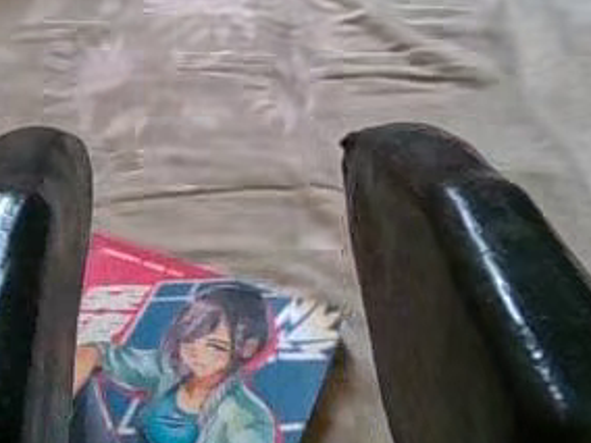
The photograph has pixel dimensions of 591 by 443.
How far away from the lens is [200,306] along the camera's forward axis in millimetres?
416

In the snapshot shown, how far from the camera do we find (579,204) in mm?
481

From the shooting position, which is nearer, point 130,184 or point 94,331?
point 94,331

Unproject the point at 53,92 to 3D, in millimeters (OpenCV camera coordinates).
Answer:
(-157, -83, 526)

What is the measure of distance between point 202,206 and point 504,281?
0.408 meters

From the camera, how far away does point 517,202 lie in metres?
0.077

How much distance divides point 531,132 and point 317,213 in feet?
0.479

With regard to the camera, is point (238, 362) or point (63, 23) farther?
point (63, 23)

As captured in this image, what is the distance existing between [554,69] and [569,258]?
0.510 metres

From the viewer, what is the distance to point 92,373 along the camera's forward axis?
389 millimetres

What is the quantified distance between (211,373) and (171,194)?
0.403 feet

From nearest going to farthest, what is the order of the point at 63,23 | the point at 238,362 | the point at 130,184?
the point at 238,362 → the point at 130,184 → the point at 63,23

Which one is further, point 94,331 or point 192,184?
point 192,184

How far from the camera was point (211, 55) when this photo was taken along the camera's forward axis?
552 mm

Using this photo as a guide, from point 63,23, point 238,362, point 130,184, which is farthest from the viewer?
point 63,23

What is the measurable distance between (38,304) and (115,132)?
1.489 ft

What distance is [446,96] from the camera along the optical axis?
1.744 feet

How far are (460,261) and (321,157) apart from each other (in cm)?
42.9

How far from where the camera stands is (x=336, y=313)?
1.371 ft

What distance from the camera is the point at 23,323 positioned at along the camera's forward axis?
62mm

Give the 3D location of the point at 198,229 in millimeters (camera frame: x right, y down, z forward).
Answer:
(-53, 5, 458)

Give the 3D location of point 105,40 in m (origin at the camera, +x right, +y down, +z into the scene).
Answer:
(-0.131, -0.124, 0.559)

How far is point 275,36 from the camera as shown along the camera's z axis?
56.5 cm
